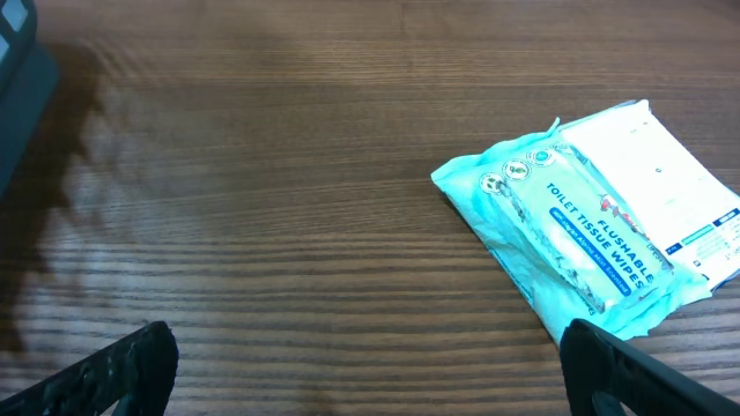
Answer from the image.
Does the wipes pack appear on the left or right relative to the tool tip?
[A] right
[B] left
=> [A] right
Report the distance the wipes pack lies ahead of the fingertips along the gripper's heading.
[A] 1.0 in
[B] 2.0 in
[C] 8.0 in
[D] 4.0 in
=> [D] 4.0 in
